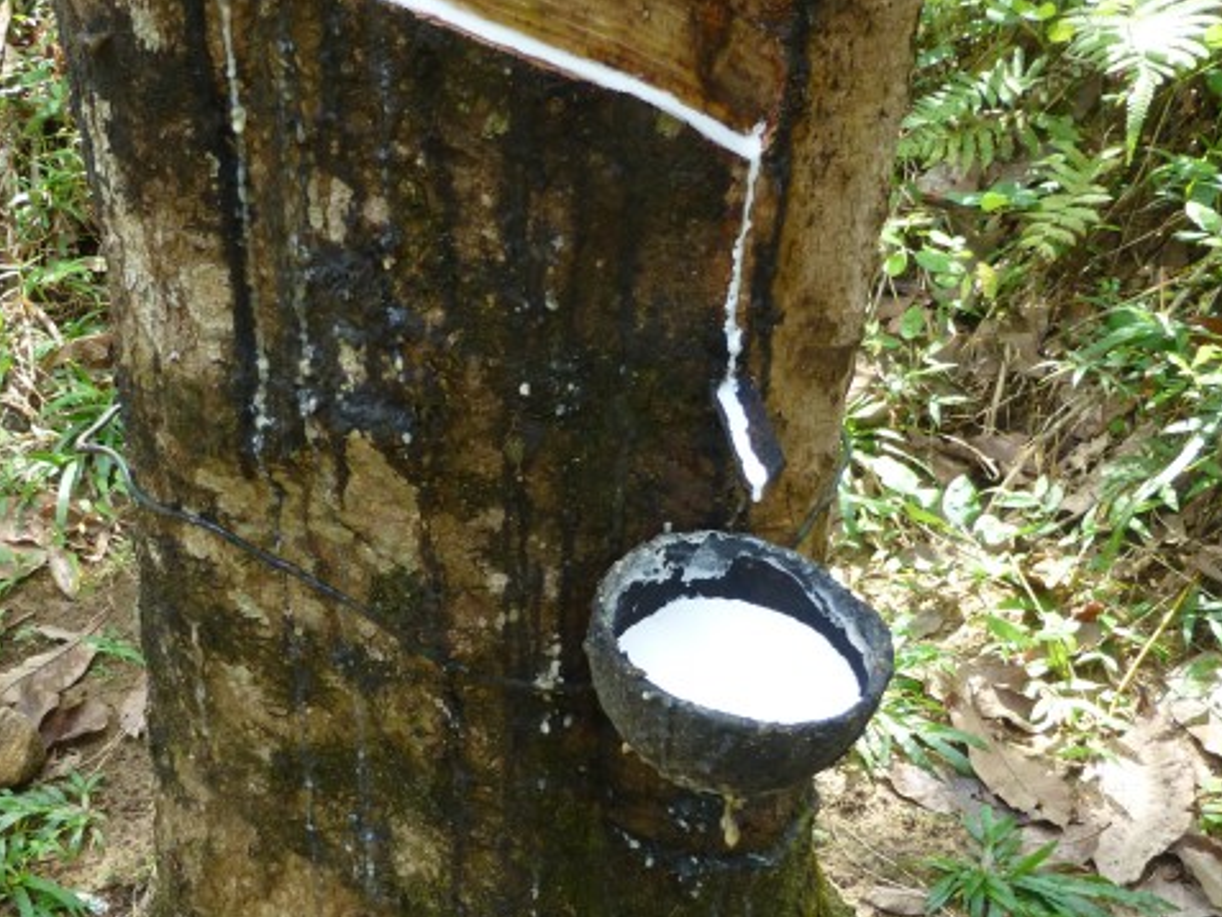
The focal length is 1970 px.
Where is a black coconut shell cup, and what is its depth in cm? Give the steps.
Position in the image: (708, 728)
Opposite edges: (595, 603), (867, 723)
Span in the image = sqrt((867 - 595)^2 + (723 - 603)^2) = 297 px
Physical span: about 11.1 cm
Depth = focal length * physical span / span in the image = 1970 * 11.1 / 297 = 73.6 cm
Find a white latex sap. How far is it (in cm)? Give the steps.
Position in the image: (741, 659)
Opposite edges: (626, 631), (859, 690)
Span in the image = sqrt((859 - 626)^2 + (690 - 631)^2) = 240 px
Physical span: about 9.3 cm
Depth = focal length * physical span / span in the image = 1970 * 9.3 / 240 = 76.3 cm
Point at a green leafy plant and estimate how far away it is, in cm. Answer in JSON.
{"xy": [1041, 905], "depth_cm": 124.5}
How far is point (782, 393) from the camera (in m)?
0.795
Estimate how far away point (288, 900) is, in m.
0.921
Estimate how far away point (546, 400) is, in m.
0.759
